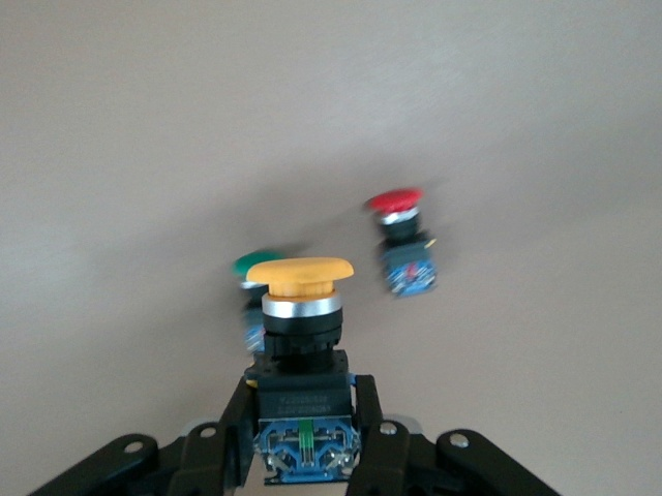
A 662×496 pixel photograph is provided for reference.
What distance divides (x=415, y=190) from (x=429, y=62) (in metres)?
0.096

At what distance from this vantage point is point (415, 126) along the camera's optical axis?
0.310 metres

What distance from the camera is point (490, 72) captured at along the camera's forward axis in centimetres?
29.9

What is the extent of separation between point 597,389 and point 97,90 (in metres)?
0.492

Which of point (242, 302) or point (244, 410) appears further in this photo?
point (242, 302)

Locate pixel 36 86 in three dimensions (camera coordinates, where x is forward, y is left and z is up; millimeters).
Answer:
(309, 231, 127)

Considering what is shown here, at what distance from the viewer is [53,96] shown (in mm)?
310

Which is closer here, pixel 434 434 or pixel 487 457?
pixel 487 457

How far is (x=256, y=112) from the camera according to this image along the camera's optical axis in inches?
12.20

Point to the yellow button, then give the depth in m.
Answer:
(301, 309), 0.142 m

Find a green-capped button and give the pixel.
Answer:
(246, 265)

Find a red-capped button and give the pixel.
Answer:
(401, 240)

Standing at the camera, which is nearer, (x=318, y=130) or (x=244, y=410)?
(x=244, y=410)

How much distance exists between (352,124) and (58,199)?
0.250 meters

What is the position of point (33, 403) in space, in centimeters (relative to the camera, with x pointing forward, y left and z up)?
(37.6, 28.4, -14.6)

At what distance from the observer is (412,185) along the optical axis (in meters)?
0.321

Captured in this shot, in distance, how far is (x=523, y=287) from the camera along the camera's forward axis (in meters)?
0.337

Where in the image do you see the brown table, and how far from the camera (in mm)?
(155, 124), 314 mm

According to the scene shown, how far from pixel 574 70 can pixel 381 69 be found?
0.476 feet

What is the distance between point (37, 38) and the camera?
30.1 centimetres

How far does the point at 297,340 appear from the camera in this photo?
0.143 metres
